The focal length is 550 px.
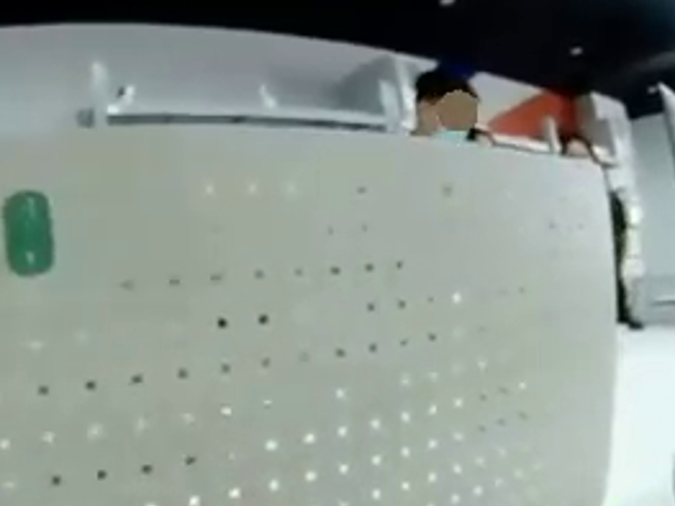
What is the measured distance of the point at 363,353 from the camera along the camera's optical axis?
1.149ft

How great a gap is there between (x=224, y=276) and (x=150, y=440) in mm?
102

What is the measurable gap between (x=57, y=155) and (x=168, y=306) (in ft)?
0.341

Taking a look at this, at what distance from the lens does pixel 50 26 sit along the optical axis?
252.3 centimetres

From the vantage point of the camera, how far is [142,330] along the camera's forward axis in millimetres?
279

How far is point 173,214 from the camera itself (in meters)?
0.293

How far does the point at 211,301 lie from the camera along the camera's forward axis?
0.986 ft

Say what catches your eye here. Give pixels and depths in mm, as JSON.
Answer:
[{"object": "white perforated mounting plate", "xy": [216, 378], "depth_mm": 298}]

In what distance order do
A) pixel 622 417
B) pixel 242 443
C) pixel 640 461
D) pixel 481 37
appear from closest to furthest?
pixel 242 443 → pixel 640 461 → pixel 622 417 → pixel 481 37

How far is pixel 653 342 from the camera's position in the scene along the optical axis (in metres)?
1.517

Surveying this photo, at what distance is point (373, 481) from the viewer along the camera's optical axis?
0.350 metres

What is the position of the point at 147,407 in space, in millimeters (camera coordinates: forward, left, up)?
(276, 102, -84)

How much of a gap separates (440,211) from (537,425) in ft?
0.690

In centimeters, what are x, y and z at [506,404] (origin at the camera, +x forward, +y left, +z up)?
(42.2, -14.3, -11.7)

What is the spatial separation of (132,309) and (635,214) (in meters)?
5.301

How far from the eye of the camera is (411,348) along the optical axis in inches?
14.62

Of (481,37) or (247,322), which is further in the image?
(481,37)

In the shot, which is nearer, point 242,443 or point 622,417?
point 242,443
